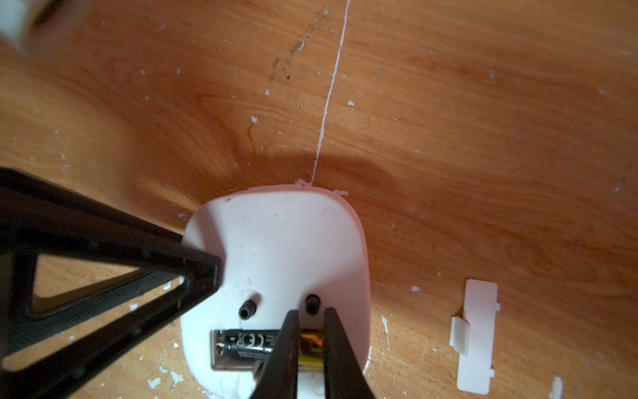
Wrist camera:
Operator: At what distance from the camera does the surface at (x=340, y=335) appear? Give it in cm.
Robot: around 7.7 cm
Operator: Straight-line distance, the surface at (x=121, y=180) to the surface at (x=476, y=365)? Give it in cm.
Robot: around 25.1 cm
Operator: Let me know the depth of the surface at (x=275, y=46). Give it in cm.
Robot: around 15.0 cm
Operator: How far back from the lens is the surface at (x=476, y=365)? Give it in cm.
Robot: around 12.7 cm
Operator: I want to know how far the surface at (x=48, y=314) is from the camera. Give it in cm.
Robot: around 8.2 cm
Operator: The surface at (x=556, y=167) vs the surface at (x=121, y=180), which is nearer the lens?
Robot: the surface at (x=556, y=167)
